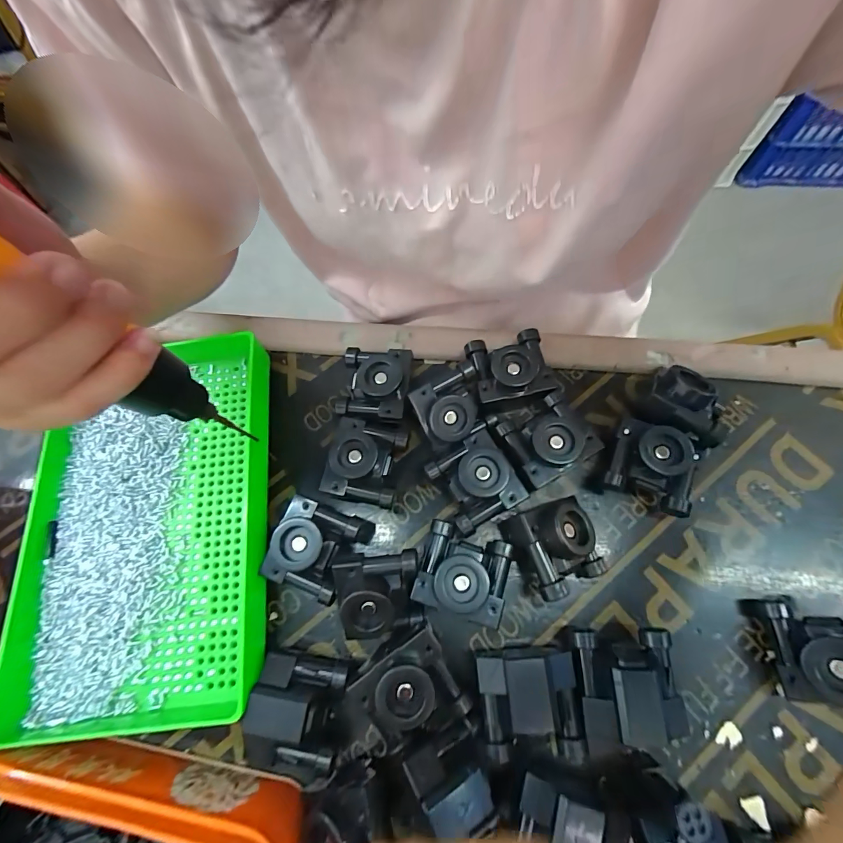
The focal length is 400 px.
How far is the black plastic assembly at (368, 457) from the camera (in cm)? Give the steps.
Endpoints: (363, 421), (347, 499)
True span ~ 5.5 cm
Span in pixels = sqrt((363 - 347)**2 + (499 - 421)**2) = 80 px
Distance from the camera = focal length * true span / span in pixels = 400 * 5.5 / 80 = 27.5 cm
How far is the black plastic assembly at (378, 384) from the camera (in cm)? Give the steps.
Endpoints: (336, 404), (405, 403)
True span ~ 5.1 cm
Span in pixels = sqrt((405 - 336)**2 + (404 - 403)**2) = 69 px
Distance from the camera = focal length * true span / span in pixels = 400 * 5.1 / 69 = 29.6 cm
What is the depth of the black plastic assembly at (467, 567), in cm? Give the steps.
Endpoints: (420, 558), (505, 587)
True span ~ 5.6 cm
Span in pixels = sqrt((505 - 420)**2 + (587 - 558)**2) = 90 px
Distance from the camera = focal length * true span / span in pixels = 400 * 5.6 / 90 = 24.9 cm
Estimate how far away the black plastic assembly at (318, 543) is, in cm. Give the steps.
Endpoints: (333, 508), (297, 588)
True span ~ 5.6 cm
Span in pixels = sqrt((333 - 297)**2 + (588 - 508)**2) = 88 px
Distance from the camera = focal length * true span / span in pixels = 400 * 5.6 / 88 = 25.5 cm
